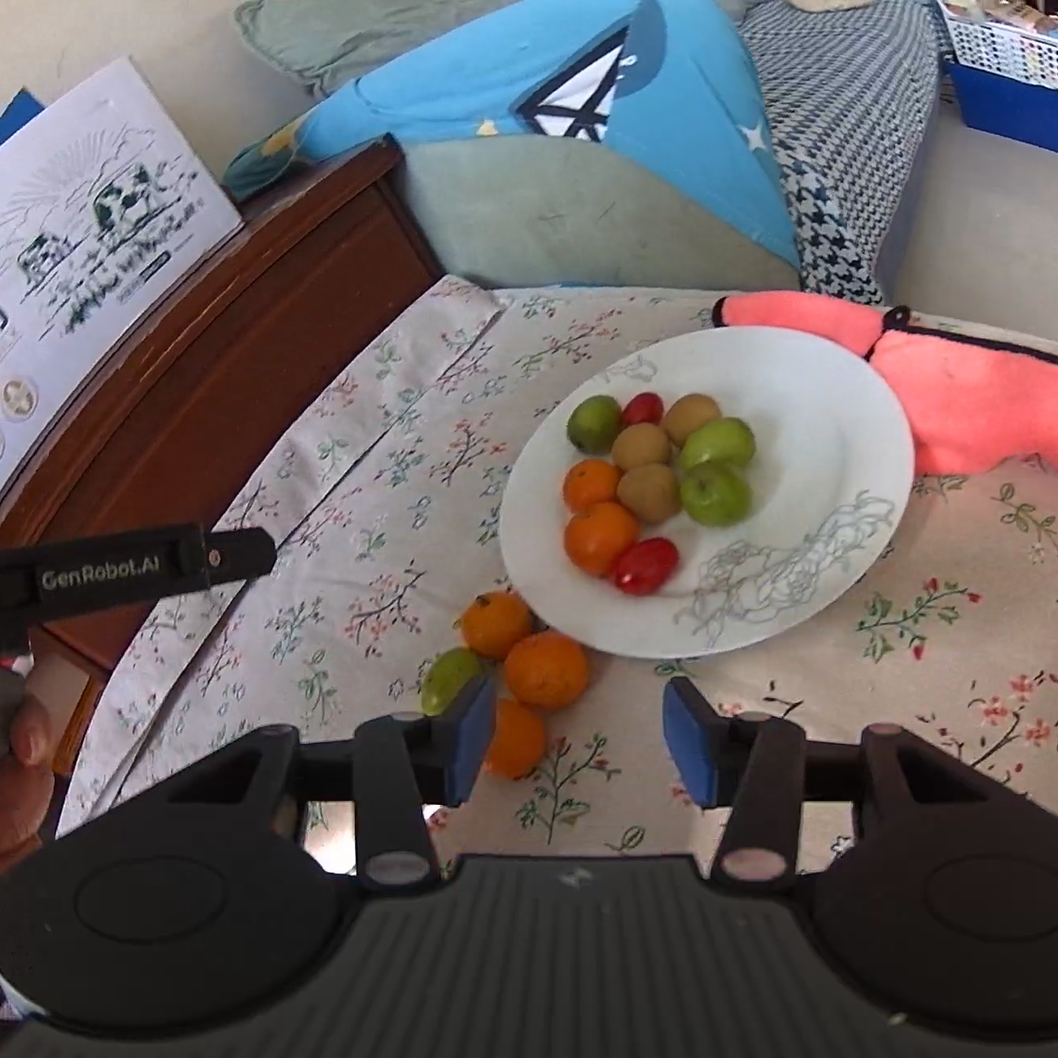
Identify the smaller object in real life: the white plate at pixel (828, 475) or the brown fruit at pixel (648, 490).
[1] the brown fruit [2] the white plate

[1]

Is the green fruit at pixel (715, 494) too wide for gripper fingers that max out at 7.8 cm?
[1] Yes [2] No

[2]

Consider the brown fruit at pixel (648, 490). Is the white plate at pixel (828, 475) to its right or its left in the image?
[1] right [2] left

[1]

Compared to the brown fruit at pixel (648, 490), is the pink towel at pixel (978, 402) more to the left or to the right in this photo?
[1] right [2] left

[1]

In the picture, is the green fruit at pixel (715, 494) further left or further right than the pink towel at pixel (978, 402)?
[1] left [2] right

[1]

